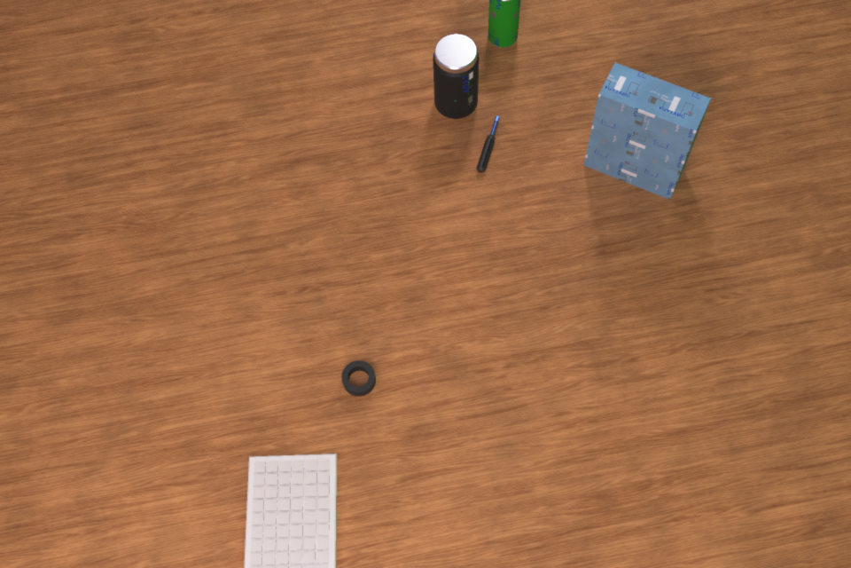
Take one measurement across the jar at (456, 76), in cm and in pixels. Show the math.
Actual size ≈ 7.2 cm
Endpoints: (433, 76), (478, 76)
Apparent size = 478 − 433 = 45 px
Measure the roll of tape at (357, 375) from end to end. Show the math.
Actual size ≈ 5.5 cm
Endpoints: (354, 361), (363, 395)
Apparent size = √((363 − 354)² + (395 − 361)²) = 35 px
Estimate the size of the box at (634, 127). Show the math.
Actual size ≈ 15.6 cm
Endpoints: (594, 112), (690, 149)
Apparent size = √((690 − 594)² + (149 − 112)²) = 103 px
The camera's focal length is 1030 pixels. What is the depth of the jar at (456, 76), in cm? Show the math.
Distance = focal length × actual size ÷ apparent size = 1030 × 7.2 ÷ 45 = 164.8 cm
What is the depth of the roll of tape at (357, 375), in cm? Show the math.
Distance = focal length × actual size ÷ apparent size = 1030 × 5.5 ÷ 35 = 161.9 cm
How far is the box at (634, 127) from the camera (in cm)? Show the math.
Distance = focal length × actual size ÷ apparent size = 1030 × 15.6 ÷ 103 = 156.0 cm
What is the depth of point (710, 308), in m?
1.623
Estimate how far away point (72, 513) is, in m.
1.517
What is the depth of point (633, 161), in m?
1.657
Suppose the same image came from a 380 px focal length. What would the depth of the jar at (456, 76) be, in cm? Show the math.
Distance = focal length × actual size ÷ apparent size = 380 × 7.2 ÷ 45 = 60.8 cm
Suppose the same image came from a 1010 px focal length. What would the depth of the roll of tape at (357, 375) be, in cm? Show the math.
Distance = focal length × actual size ÷ apparent size = 1010 × 5.5 ÷ 35 = 158.7 cm
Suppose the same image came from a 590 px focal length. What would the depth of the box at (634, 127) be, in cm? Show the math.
Distance = focal length × actual size ÷ apparent size = 590 × 15.6 ÷ 103 = 89.4 cm
